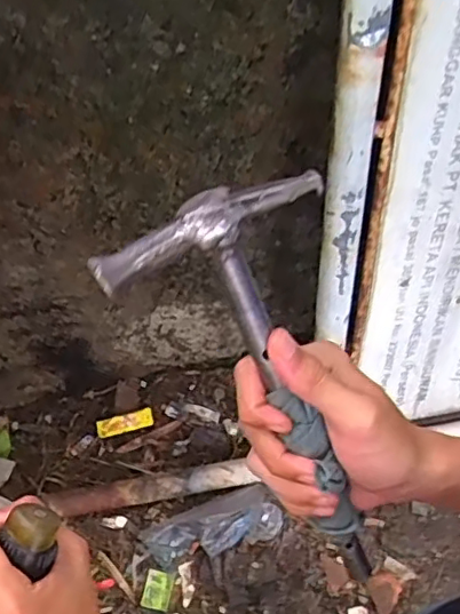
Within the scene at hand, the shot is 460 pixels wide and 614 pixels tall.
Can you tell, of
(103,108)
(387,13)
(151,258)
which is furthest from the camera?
(103,108)

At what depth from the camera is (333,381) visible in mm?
329

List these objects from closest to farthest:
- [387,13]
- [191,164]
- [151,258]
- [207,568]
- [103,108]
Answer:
[151,258], [387,13], [103,108], [191,164], [207,568]

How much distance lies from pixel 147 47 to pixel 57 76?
0.385 feet

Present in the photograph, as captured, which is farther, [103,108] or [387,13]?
[103,108]

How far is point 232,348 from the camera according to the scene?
148.2cm

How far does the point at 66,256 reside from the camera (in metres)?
1.146

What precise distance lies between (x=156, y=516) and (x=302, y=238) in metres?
0.632

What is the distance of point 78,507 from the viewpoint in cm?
130.6

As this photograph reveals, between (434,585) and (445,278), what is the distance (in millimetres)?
615

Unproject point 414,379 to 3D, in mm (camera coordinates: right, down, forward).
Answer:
(367, 148, 1340)

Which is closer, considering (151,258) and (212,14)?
(151,258)

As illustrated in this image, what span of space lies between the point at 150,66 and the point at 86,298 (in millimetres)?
462

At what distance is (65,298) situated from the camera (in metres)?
1.228

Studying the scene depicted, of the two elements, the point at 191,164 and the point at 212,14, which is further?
the point at 191,164

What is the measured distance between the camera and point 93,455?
1416mm

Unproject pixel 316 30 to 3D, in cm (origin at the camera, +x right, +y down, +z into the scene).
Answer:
(10.8, -34.2, 93.6)

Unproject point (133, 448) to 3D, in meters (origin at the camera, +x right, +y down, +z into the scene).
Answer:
(-0.210, 0.308, 1.413)

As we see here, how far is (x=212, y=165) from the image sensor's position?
107.0 centimetres

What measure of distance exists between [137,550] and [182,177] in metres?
0.756

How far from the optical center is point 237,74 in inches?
37.66

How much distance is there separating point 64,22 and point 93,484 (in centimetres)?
88.5

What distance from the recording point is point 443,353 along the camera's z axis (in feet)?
4.276
